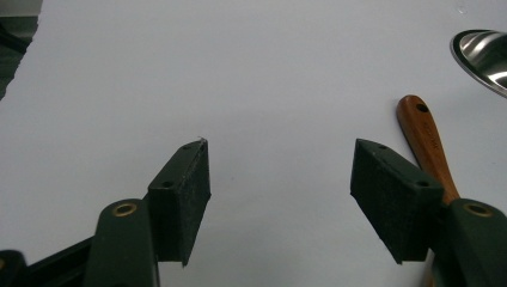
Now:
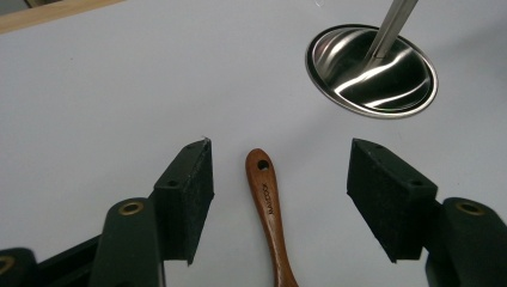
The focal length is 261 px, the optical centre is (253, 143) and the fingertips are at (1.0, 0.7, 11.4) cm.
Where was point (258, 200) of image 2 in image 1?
[418, 134]
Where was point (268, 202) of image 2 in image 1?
[431, 138]
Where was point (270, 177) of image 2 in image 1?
[430, 119]
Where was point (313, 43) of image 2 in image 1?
[459, 36]
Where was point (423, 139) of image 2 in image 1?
out of view
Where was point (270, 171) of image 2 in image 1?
[429, 114]
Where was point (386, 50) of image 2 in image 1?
out of view
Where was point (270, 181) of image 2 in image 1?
[430, 121]
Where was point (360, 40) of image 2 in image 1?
out of view
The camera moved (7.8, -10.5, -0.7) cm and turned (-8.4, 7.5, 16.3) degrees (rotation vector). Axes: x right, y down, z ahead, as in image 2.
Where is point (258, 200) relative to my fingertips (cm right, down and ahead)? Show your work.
In image 1: (418, 134)
Lens distortion: small
Without the rotation = (418, 134) rotated by (8.4, -7.5, -16.3) degrees = (364, 58)
Shift in y = 58 − 200 = -142 px
Pixels from centre = 58 − 143 = -85 px
Depth = (focal length × move down − pixels from centre × move ahead) ÷ shift = (261 × (-10.5) − (-85) × (-0.7)) ÷ (-142) = (-2740.5 − 59.5) ÷ (-142) = -2800 ÷ (-142) = 19.7 cm
Right of the camera = (x − centre x) × depth ÷ focal length = (258 − 253) × 19.7 ÷ 261 = 0.4 cm
Down from the camera = (y − centre y) × depth ÷ focal length = (200 − 143) × 19.7 ÷ 261 = 4.3 cm
Offset = (right, down, depth) − fingertips = (0.4, 4.3, 19.7) − (1.0, 0.7, 11.4) = (-0.6, 3.6, 8.3) cm
If I closed now, would that point be between the fingertips? no
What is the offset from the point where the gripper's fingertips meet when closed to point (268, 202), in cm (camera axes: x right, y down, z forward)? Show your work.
In image 1: (431, 138)
Lens distortion: small
Without the rotation = (431, 138) rotated by (8.4, -7.5, -16.3) degrees = (376, 59)
Shift in y = 59 − 202 = -143 px
Pixels from centre = 59 − 143 = -84 px
Depth = (focal length × move down − pixels from centre × move ahead) ÷ shift = (261 × (-10.5) − (-84) × (-0.7)) ÷ (-143) = (-2740.5 − 58.8) ÷ (-143) = -2799.3 ÷ (-143) = 19.6 cm
Right of the camera = (x − centre x) × depth ÷ focal length = (268 − 253) × 19.6 ÷ 261 = 1.1 cm
Down from the camera = (y − centre y) × depth ÷ focal length = (202 − 143) × 19.6 ÷ 261 = 4.4 cm
Offset = (right, down, depth) − fingertips = (1.1, 4.4, 19.6) − (1.0, 0.7, 11.4) = (0.1, 3.7, 8.2) cm
If I closed now, would that point be between the fingertips? no
